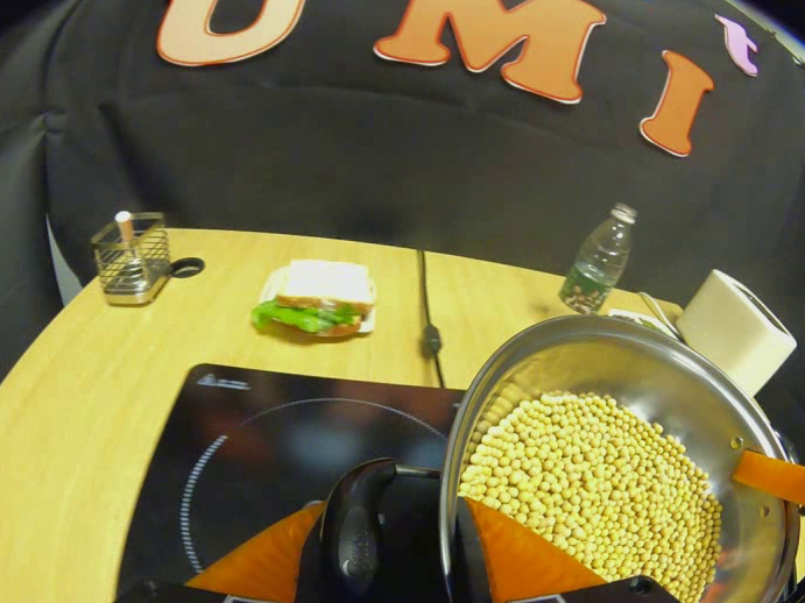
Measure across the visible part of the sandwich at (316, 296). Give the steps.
Actual size ≈ 10.9 cm
Opposite edges: (273, 292), (372, 303)
Size in pixels = sqrt((372 - 273)^2 + (303 - 292)^2) = 100 px
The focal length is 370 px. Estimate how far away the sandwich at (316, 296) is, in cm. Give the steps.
Distance = focal length * actual size / size in pixels = 370 * 10.9 / 100 = 40.3 cm
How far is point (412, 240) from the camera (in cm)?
68.5
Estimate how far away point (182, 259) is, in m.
0.495
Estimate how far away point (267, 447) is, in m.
0.239
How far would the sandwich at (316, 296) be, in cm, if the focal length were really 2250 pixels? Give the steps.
Distance = focal length * actual size / size in pixels = 2250 * 10.9 / 100 = 245.2 cm
